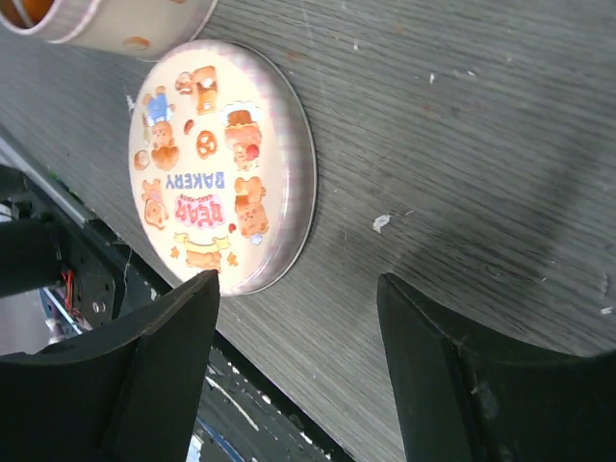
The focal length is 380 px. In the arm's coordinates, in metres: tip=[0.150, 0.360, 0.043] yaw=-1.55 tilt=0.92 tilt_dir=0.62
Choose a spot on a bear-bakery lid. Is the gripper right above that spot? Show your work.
Bear-bakery lid: at (223, 163)
Spot straight below the gripper: (337, 266)
Error right in the image ~ -0.056 m
Error up in the image ~ 0.047 m
Image right, in the arm's axes = (cos(yaw), sin(yaw)) = (cos(-1.55), sin(-1.55)) = (0.021, -1.000)
Image up, in the arm's axes = (-sin(yaw), cos(yaw)) = (1.000, 0.021)
Move = error right * image right + error up * image up = -0.056 * (0.021, -1.000) + 0.047 * (1.000, 0.021) = (0.046, 0.057) m
Goal = tip + move = (0.150, 0.360) + (0.046, 0.057) = (0.196, 0.417) m
Distance to move = sqrt(0.046**2 + 0.057**2) = 0.073 m
Lined up (within 0.02 m)? 0.073 >= 0.02, so no
